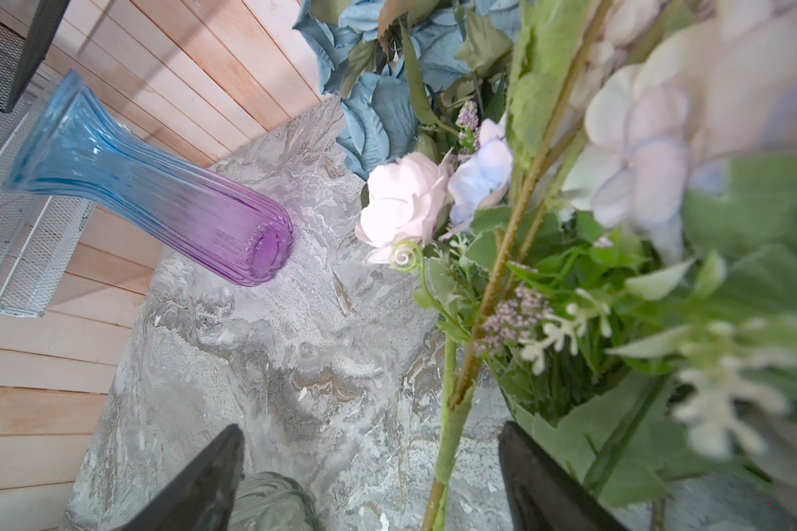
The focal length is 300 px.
**Question:** If the two objects were slid sideways until they lined up along the camera's line of sight, which would block the other from view, the peach rose stem @ (463, 389) or the vase @ (83, 157)?
**Answer:** the peach rose stem

**Question:** Scanning the camera image from right to left, does the vase @ (83, 157) show up earlier than the gripper?
**Answer:** no

**Question:** If the vase @ (83, 157) tows the peach rose stem @ (463, 389) behind it, which way is the pair heading in the image, left or right?
**Answer:** left

**Question:** Using screen coordinates where y increases downward, is the dy needed to move a cursor from the vase @ (83, 157) to the peach rose stem @ (463, 389) negative or positive?
**Answer:** positive

